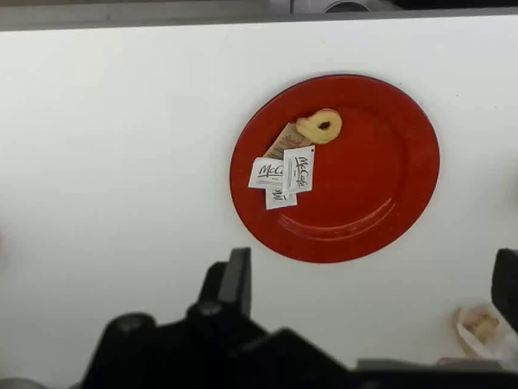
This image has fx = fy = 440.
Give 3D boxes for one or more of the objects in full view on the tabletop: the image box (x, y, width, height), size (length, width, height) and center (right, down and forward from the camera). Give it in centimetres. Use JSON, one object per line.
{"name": "red plate", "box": [230, 75, 209, 188], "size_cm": [25.6, 25.3, 2.3], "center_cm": [9.6, -2.2, 56.2]}

